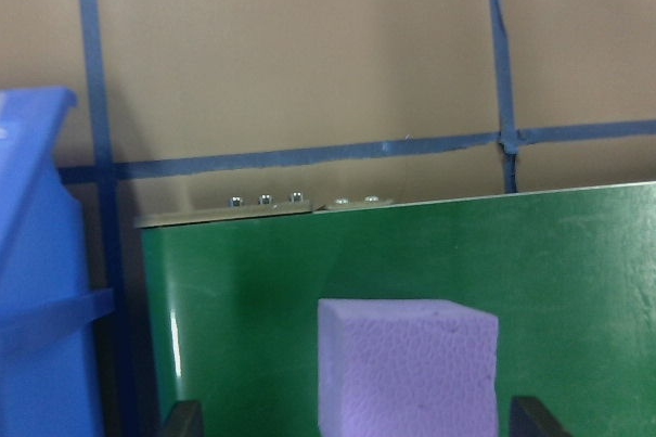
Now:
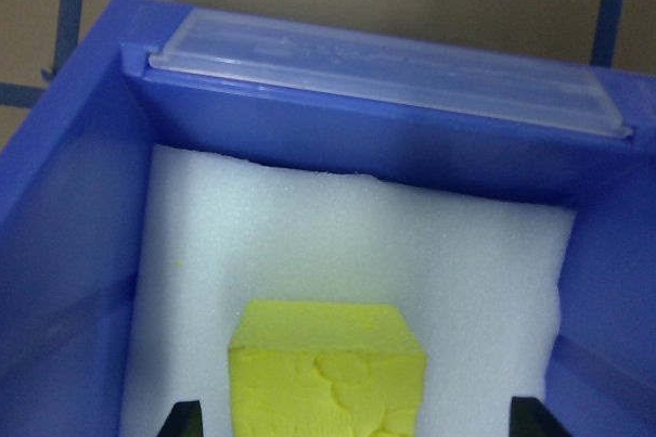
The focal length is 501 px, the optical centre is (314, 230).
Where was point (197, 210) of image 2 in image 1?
out of view
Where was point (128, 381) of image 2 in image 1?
out of view
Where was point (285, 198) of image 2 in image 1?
out of view
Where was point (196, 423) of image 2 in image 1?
on the gripper
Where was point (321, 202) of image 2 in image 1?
out of view
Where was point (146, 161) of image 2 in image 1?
out of view
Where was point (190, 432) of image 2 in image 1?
on the gripper
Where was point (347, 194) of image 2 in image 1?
out of view
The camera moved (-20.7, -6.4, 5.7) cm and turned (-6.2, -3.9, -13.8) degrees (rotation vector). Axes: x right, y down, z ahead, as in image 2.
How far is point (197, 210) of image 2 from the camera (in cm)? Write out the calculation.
Match in image 1: out of view, so can't triangulate
Depth ≈ 19.9 cm
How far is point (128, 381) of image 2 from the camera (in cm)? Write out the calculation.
Match in image 1: out of view, so can't triangulate
Depth ≈ 20.3 cm
